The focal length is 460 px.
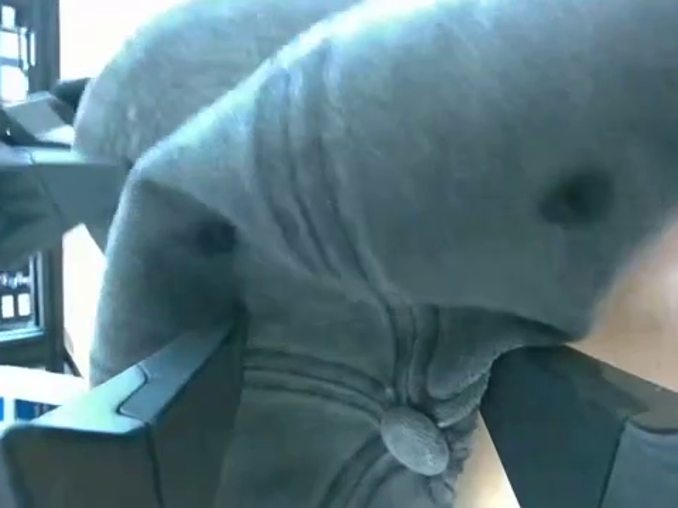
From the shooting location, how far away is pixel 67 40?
0.422 m

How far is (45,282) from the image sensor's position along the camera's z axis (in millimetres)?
479

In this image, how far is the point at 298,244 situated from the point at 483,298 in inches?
1.41

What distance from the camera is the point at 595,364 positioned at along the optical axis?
0.250ft

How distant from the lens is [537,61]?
7.1cm

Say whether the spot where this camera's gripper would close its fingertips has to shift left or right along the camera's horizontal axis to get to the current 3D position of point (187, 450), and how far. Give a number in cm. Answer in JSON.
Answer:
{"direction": "left", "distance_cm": 2.9}

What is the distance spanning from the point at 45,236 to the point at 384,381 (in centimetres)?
15.5

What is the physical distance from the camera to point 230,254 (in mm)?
94

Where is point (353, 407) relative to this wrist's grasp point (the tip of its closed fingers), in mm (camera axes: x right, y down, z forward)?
(-3, 14, -10)

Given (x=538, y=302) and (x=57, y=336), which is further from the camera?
(x=57, y=336)

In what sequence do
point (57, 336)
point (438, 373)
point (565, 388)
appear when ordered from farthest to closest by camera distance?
point (57, 336)
point (438, 373)
point (565, 388)

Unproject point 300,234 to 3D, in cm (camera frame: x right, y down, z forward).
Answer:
(-0.7, -0.4, 8.5)

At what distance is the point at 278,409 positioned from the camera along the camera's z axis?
0.101 m

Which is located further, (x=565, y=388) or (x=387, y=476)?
(x=387, y=476)

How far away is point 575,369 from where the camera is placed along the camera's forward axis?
0.075 metres

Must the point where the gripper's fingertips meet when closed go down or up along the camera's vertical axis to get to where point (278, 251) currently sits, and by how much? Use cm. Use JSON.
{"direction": "up", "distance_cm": 1.9}

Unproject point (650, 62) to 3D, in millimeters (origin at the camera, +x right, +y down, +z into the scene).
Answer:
(45, -28, 68)

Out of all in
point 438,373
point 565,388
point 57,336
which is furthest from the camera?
point 57,336

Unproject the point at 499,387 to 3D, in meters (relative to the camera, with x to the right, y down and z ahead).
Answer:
(0.031, 0.026, 0.090)

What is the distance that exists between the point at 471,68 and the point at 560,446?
0.061m

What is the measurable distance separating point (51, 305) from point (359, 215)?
1.699 ft

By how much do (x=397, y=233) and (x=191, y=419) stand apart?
45mm

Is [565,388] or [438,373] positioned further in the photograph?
[438,373]

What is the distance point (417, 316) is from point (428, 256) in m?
0.015

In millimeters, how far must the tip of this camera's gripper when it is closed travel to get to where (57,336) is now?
505

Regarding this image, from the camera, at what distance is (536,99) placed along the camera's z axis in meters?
0.072

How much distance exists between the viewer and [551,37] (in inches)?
2.78
